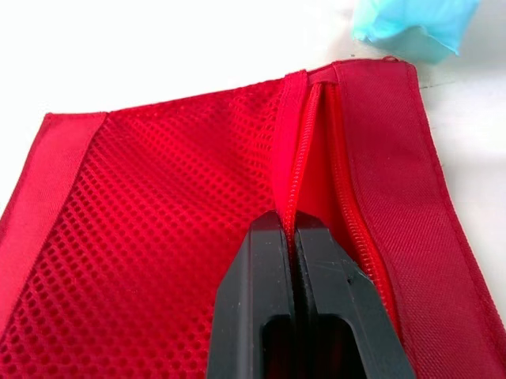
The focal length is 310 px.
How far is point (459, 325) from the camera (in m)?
0.082
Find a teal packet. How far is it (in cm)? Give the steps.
Position in the image: (417, 29)
Endpoints: (353, 31), (463, 31)
Size in the image = 463 - 353 = 110 px
Actual size ≈ 4.5 cm
Depth = focal length * actual size / size in the image = 310 * 4.5 / 110 = 12.7 cm
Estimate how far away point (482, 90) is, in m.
0.126
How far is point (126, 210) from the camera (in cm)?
11.8
